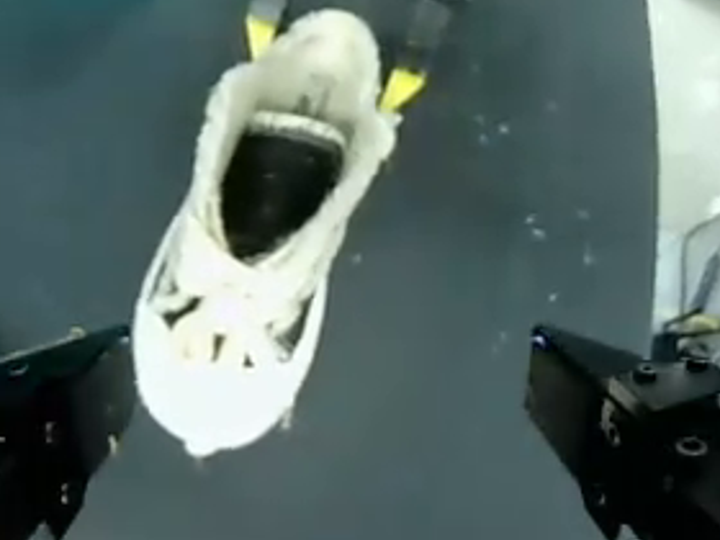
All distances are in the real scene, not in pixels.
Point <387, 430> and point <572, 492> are 13.4 centimetres apart.
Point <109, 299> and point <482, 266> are 23.2 centimetres apart.
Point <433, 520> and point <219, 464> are 12.8 centimetres apart.
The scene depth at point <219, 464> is 29.3 centimetres.
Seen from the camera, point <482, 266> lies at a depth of 34.5 centimetres.
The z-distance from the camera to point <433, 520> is 30.3 centimetres.
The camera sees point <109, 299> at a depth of 30.4 centimetres.
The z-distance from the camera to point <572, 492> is 31.9 centimetres.
